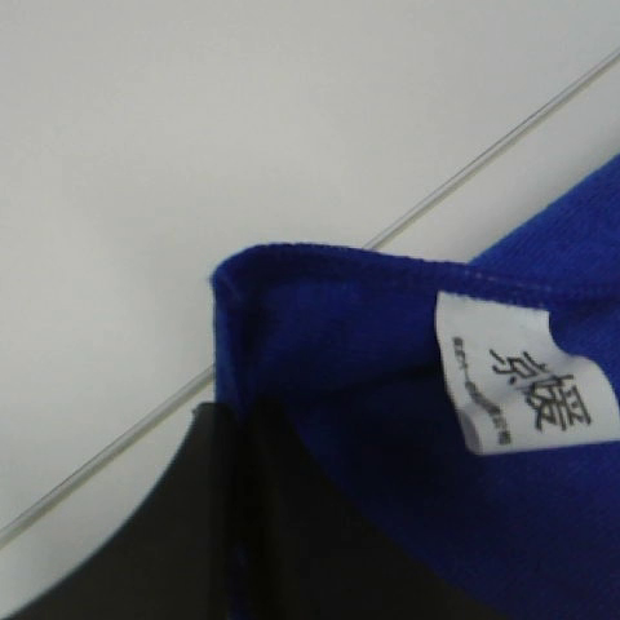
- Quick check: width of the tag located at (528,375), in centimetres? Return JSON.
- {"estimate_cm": 3.5}
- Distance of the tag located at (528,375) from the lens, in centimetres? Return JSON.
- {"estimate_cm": 15.6}
